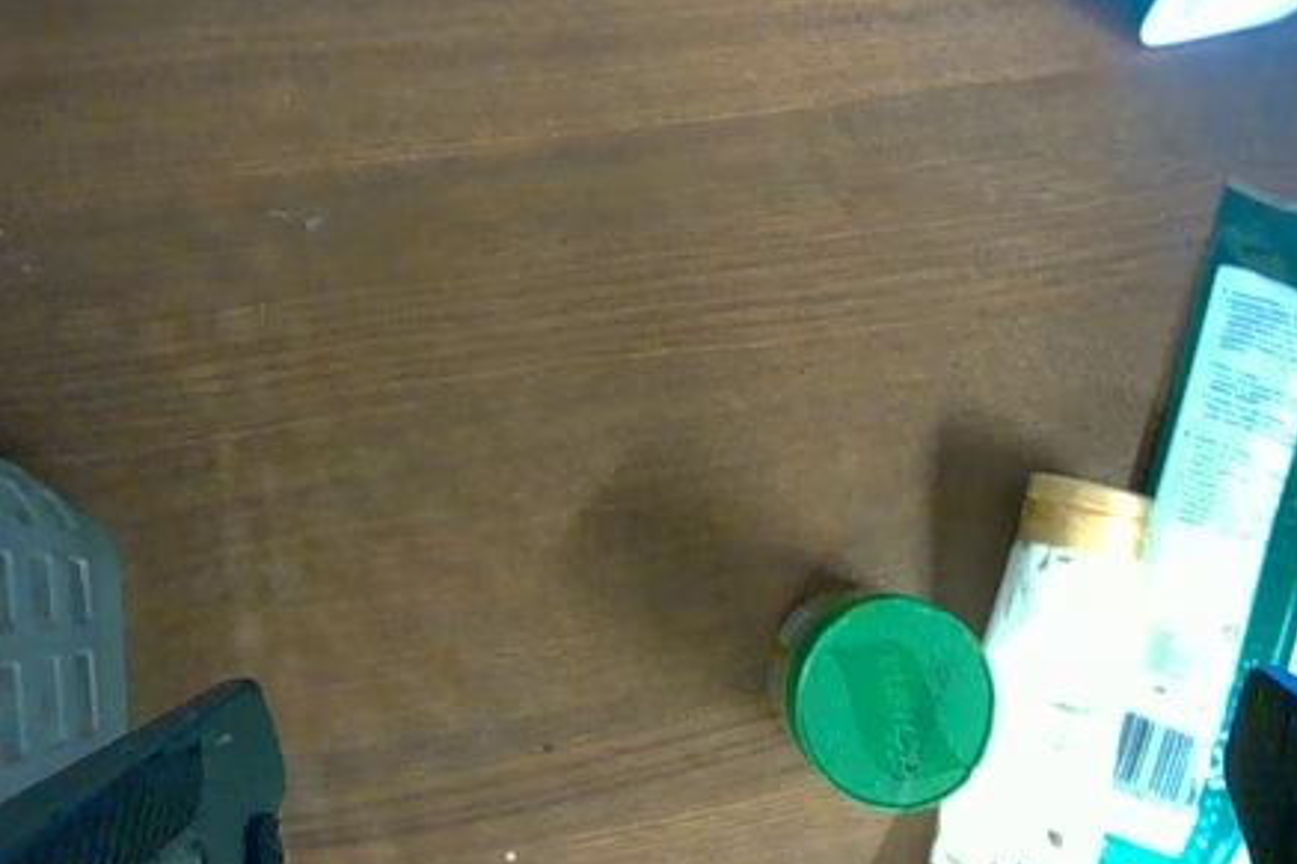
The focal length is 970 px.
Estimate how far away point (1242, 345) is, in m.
0.416
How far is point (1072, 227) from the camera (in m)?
0.432
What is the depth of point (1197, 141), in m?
0.445
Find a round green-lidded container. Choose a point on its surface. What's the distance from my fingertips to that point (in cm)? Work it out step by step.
Where the fingertips would meet: at (748, 729), depth ~ 9.5 cm
Round green-lidded container: at (885, 684), depth ~ 30.8 cm
Forward = object depth - fingertip depth = 30.8 - 9.5 = 21.3 cm
Right of the fingertips ~ 4.2 cm
Down from the fingertips ~ 6.1 cm
Distance = sqrt(forward**2 + right**2 + down**2) = sqrt(21.3**2 + 4.2**2 + 6.1**2) = 22.6 cm
